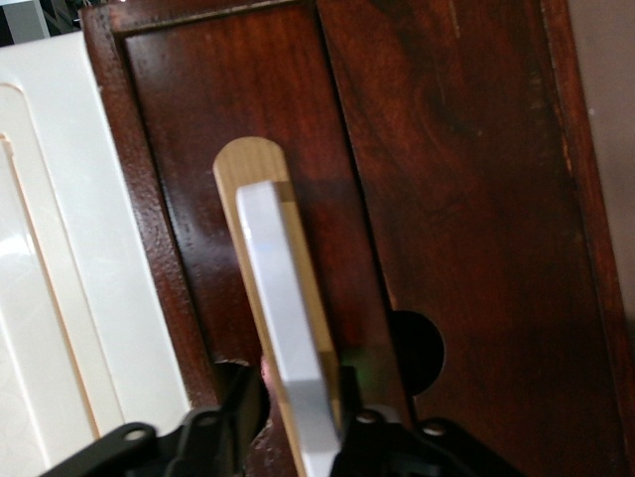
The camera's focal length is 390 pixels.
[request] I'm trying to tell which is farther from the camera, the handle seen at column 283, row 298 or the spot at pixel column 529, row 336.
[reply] spot at pixel column 529, row 336
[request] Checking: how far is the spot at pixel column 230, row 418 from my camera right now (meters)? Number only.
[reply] 0.121
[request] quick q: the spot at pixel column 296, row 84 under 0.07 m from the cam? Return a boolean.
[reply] false
